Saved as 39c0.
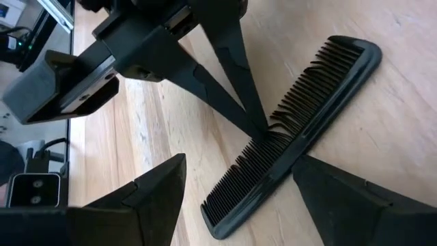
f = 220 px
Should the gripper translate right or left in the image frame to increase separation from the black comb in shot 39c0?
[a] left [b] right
[a] left
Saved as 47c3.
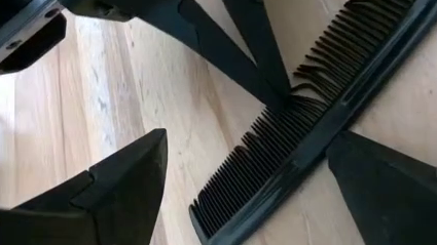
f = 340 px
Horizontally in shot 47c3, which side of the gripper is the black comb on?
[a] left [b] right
[b] right
